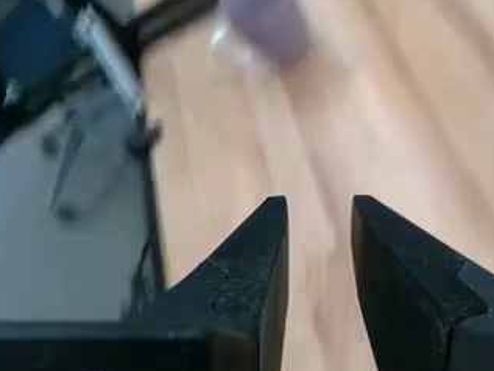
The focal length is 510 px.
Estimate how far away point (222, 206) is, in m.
0.574
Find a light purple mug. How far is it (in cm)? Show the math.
Position in the image: (261, 13)
Edge pixels: (219, 8), (304, 17)
Span in the image = sqrt((304 - 219)**2 + (17 - 8)**2) = 85 px
Real span ~ 9.8 cm
Depth = focal length * real span / span in the image = 510 * 9.8 / 85 = 58.8 cm
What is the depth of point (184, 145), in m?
0.646
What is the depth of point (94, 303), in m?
1.641
